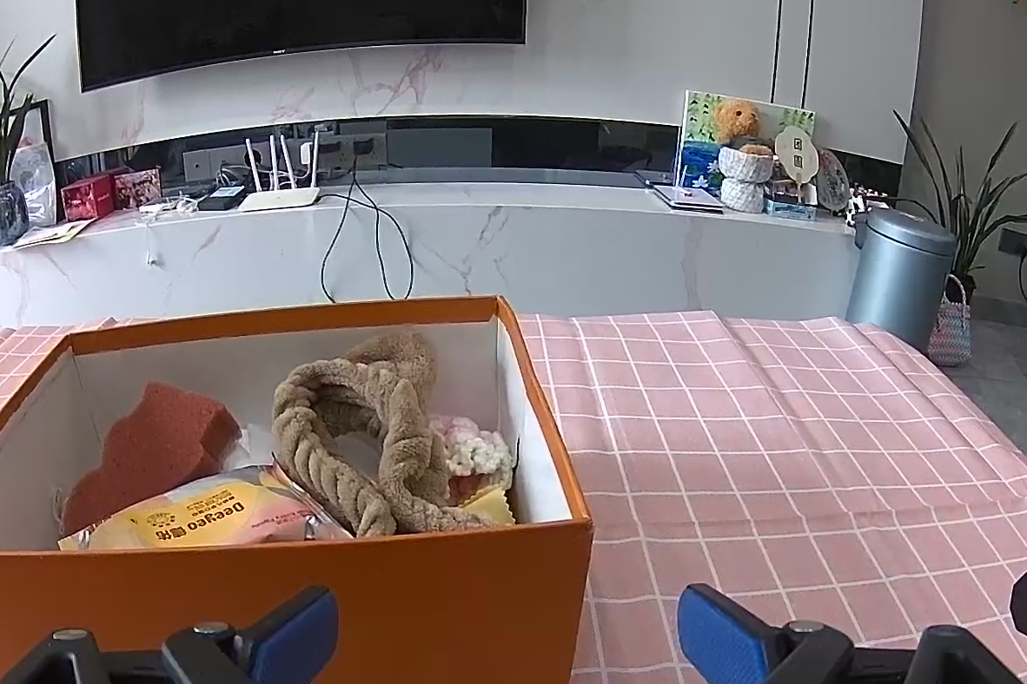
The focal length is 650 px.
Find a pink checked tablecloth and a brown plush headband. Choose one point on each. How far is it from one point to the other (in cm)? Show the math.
Pink checked tablecloth: at (765, 470), depth ≈ 45.3 cm
Brown plush headband: at (366, 426), depth ≈ 37.5 cm
Difference in the image plane ≈ 27.4 cm
Depth difference = 45.3 − 37.5 = 7.8 cm
Straight-line distance = √(difference in the image plane² + depth difference²) = √(27.4² + 7.8²) = 28.5 cm
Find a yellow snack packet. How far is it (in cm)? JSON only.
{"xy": [201, 517], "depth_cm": 29.2}
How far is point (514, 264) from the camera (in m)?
1.536
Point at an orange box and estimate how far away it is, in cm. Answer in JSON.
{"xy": [418, 626], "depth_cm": 24.1}
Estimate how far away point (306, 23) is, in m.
1.305
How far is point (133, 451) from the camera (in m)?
0.332
